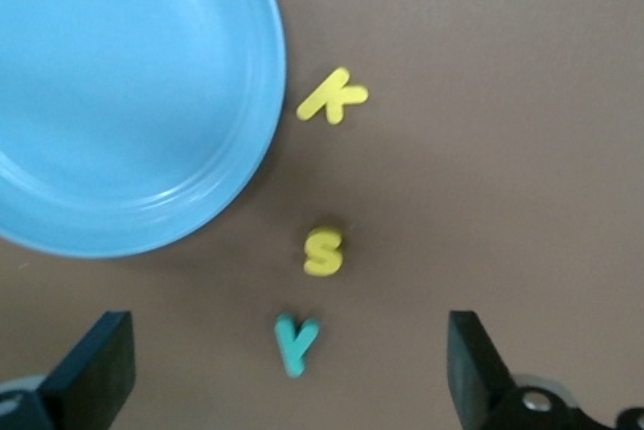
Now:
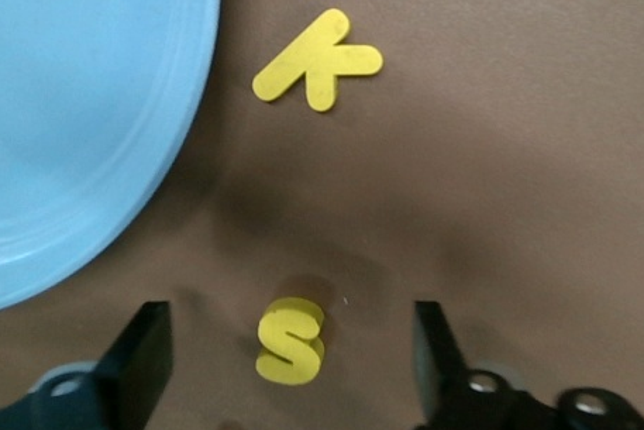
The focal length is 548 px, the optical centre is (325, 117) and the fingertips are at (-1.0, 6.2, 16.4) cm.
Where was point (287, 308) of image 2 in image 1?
[321, 232]
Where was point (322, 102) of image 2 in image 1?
[335, 119]
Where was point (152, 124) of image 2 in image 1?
[244, 135]
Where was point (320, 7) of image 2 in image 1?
[332, 66]
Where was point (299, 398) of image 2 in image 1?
[329, 283]
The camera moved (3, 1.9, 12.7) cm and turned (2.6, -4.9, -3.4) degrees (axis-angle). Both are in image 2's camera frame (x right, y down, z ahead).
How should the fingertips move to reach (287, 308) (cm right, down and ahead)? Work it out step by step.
In image 1: (321, 232)
Lens distortion: small
Corrected for the turn = (321, 232) rotated by (-2.6, 4.9, 3.4) degrees = (360, 260)
Shift in x = 360 - 287 = 73 px
Pixels from centre = 360 - 325 = 35 px
Depth = (focal length * move right - pixels from centre * move ahead) / shift = (548 * 3 - 35 * 12.7) / 73 = (1644 - 444.5) / 73 = 1199.5 / 73 = 16.4 cm
Right of the camera = (x - centre x) * depth / focal length = (287 - 325) * 16.4 / 548 = -1.1 cm
Down from the camera = (y - centre y) * depth / focal length = (308 - 117) * 16.4 / 548 = 5.7 cm
From the fingertips = (right, down, depth) - fingertips = (-1.1, 5.7, 16.4) - (-1.0, 6.2, 16.4) = (-0.1, -0.5, 0.0) cm
Between the fingers? yes
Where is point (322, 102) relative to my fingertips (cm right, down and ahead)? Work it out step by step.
In image 1: (335, 119)
Lens distortion: small
Corrected for the turn = (335, 119) rotated by (-2.6, 4.9, 3.4) degrees = (381, 146)
Shift in x = 381 - 322 = 59 px
Pixels from centre = 381 - 325 = 56 px
Depth = (focal length * move right - pixels from centre * move ahead) / shift = (548 * 3 - 56 * 12.7) / 59 = (1644 - 711.2) / 59 = 932.8 / 59 = 15.8 cm
Right of the camera = (x - centre x) * depth / focal length = (322 - 325) * 15.8 / 548 = -0.1 cm
Down from the camera = (y - centre y) * depth / focal length = (102 - 117) * 15.8 / 548 = -0.4 cm
From the fingertips = (right, down, depth) - fingertips = (-0.1, -0.4, 15.8) - (-1.0, 6.2, 16.4) = (0.9, -6.6, -0.6) cm
Between the fingers? no
